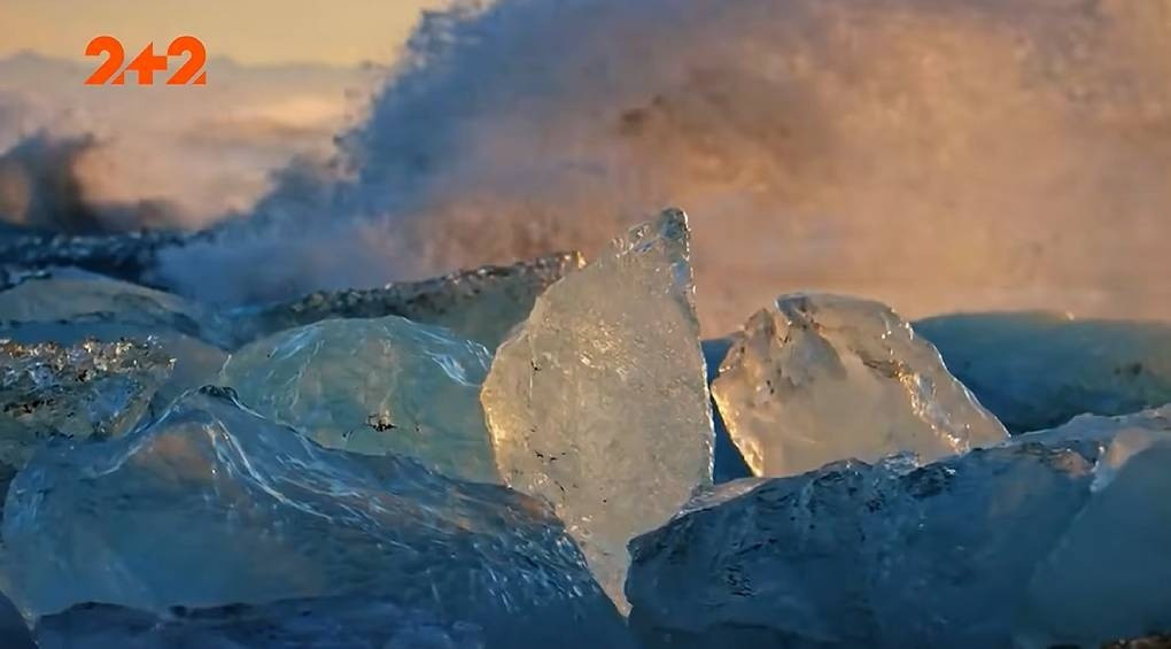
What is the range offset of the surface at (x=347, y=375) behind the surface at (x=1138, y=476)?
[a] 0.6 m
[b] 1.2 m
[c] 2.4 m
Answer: [a]
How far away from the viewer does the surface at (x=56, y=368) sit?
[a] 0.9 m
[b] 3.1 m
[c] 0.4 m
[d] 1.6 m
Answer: [b]
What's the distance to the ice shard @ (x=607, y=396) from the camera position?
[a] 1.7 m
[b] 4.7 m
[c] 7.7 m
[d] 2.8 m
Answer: [d]
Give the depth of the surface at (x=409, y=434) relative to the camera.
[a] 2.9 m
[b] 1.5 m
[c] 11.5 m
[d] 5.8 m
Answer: [a]
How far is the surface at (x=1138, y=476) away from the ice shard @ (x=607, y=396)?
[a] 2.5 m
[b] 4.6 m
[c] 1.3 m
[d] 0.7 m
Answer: [d]
